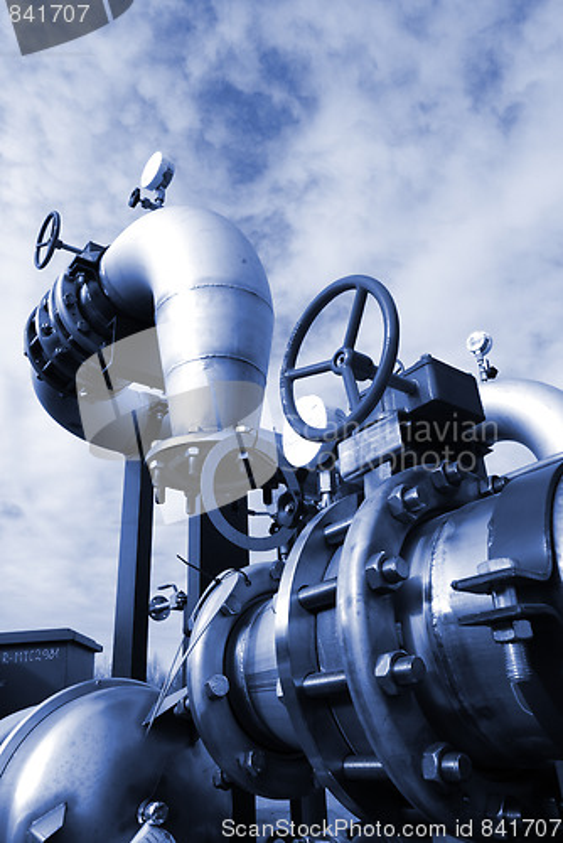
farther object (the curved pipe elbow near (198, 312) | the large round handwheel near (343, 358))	curved pipe elbow
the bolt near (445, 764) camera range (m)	1.85
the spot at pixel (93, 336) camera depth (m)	3.88
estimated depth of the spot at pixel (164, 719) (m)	2.61
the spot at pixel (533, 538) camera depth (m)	1.79
